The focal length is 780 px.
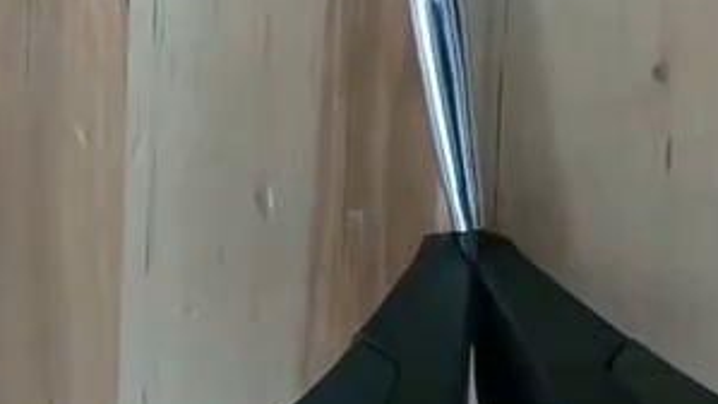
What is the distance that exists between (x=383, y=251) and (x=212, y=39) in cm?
3.4

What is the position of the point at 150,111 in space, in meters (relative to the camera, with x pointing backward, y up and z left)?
(-0.097, 0.011, 0.026)

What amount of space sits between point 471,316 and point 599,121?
0.029m

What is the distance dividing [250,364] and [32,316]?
2.8 cm

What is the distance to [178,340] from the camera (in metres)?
0.101

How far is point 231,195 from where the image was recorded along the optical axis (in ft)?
0.322

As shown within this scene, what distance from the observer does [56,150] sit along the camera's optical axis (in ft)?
0.321

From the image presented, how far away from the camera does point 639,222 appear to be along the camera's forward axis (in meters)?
0.095

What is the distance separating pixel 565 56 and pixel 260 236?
4.4cm

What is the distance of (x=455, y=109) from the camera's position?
93 mm

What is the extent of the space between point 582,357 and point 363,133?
0.039 meters

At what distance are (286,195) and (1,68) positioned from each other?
3.8 cm

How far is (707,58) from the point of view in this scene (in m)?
0.090

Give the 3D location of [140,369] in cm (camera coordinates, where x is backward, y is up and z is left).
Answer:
(-10.2, -2.1, 2.8)

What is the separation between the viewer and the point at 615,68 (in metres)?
0.091

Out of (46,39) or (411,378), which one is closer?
(411,378)

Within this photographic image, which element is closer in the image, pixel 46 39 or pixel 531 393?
pixel 531 393

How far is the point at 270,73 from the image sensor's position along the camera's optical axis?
95 millimetres

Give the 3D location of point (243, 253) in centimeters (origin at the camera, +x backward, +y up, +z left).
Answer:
(-9.9, -0.6, 1.4)

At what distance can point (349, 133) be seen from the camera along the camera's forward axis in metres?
0.097

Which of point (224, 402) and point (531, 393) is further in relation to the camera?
point (224, 402)
